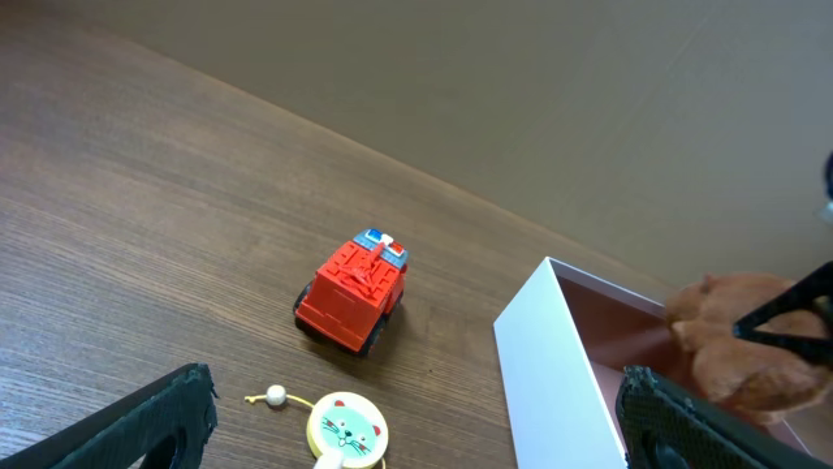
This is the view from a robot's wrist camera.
<question>Describe the move, relative to the hand, that would put the fingertips at the small round yellow toy at <345, 424>.</question>
<answer>Left: 4.3 centimeters; down: 14.4 centimeters; forward: 10.9 centimeters</answer>
<question>Quick one: lateral offset from the jaws to the red toy truck?</question>
<answer>Left: 4.4 centimeters</answer>
<question>How far the fingers are from the brown plush toy at <756, 378>?</question>
<answer>31.9 centimeters</answer>
<question>Distance from the jaw tips to the red toy truck along the approach axis?</question>
<answer>15.3 centimeters</answer>
